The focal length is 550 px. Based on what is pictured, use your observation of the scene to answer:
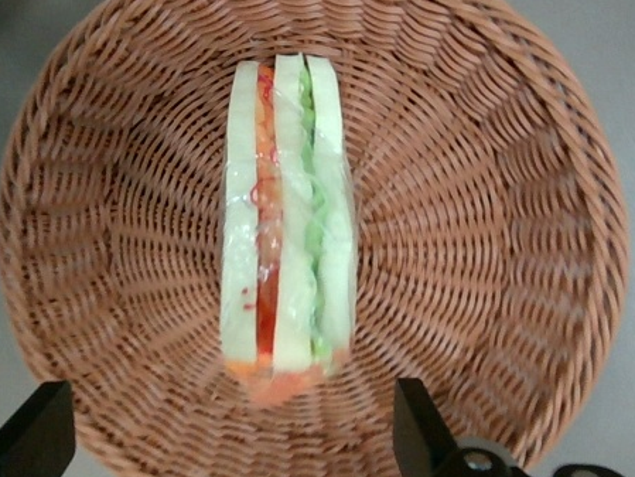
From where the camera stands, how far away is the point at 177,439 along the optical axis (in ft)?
0.999

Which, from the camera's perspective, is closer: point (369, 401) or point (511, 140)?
point (511, 140)

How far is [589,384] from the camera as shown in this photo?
25.2cm

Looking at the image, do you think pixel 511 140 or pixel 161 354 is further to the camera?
pixel 161 354

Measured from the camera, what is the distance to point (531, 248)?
274 mm

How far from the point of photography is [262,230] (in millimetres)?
206

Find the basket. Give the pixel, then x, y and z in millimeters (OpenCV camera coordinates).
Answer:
(488, 218), at (88, -10, 284)

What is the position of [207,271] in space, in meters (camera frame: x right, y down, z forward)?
(-0.060, 0.018, 0.301)

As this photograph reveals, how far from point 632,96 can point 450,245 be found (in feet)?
0.387

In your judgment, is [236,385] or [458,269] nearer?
[458,269]

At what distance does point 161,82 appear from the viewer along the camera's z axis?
0.911ft

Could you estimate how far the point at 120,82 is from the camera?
0.265 metres

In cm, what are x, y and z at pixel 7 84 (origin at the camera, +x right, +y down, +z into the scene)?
(-17.4, -8.7, 30.0)

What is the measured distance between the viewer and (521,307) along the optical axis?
28.0 centimetres

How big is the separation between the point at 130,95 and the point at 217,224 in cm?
8.1

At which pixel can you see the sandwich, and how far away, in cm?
(283, 231), 20.6 cm

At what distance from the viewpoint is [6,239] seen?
10.55 inches

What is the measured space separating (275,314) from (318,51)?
0.464ft

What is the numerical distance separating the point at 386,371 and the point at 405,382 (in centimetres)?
16.5
